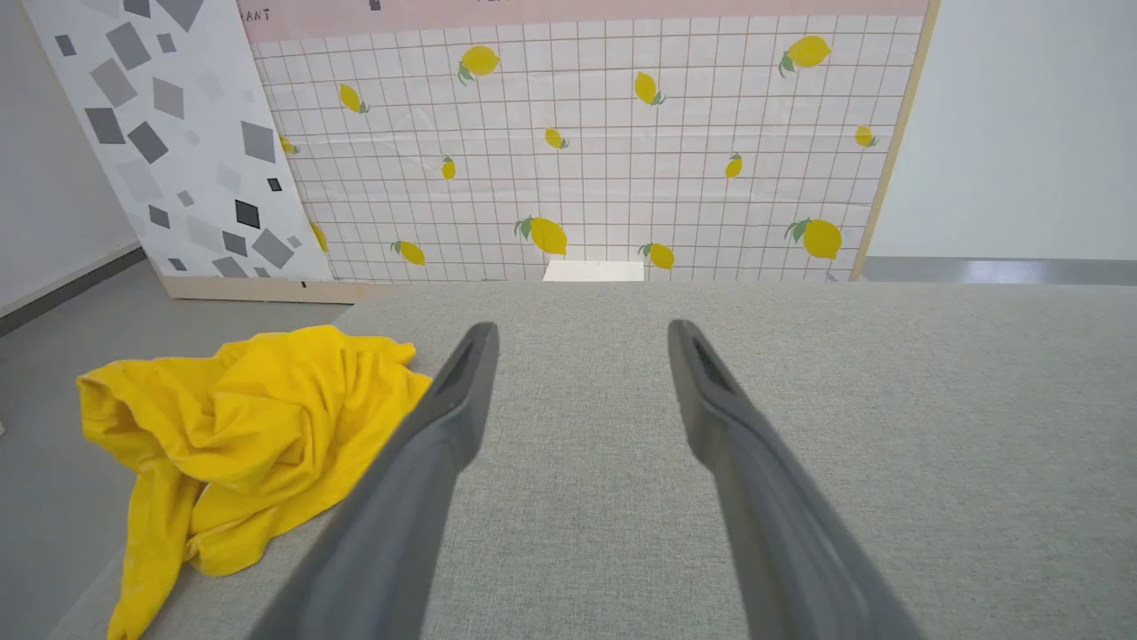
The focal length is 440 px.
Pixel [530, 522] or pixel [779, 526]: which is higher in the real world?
pixel [779, 526]
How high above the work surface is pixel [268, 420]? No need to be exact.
7 centimeters
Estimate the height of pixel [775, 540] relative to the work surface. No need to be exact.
16 centimeters
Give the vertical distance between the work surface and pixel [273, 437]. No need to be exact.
6 centimeters
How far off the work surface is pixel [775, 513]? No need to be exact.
16 centimeters
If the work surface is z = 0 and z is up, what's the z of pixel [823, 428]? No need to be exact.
0 centimeters
